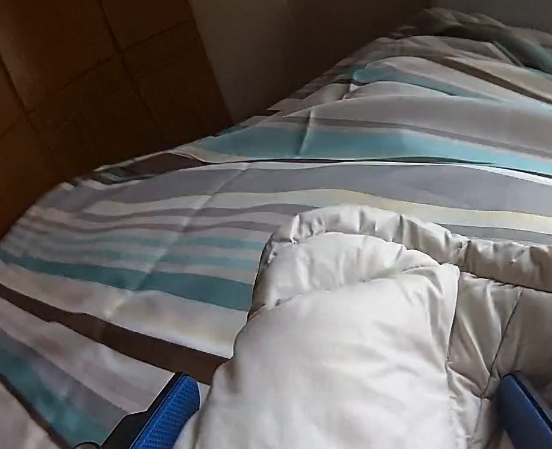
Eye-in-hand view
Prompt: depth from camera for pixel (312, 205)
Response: 25.8 centimeters

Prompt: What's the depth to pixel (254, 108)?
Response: 151.4 centimeters

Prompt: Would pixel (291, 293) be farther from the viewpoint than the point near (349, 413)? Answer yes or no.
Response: yes

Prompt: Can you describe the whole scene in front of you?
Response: A bed-like surface is spread with striped fabric, and a puffy, cream-coloured quilted item lies in front of it. Your two blue-padded gripper fingers show at the bottom of the view, one on each side of the quilted item. Behind the bed are a brown panelled surface on the left and a plain, dim wall.

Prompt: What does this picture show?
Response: It shows your blue-tipped gripper at a cream quilted item, with a striped bed covering spread out behind it.

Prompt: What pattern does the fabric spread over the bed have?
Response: Stripes in teal, grey, brown and white.

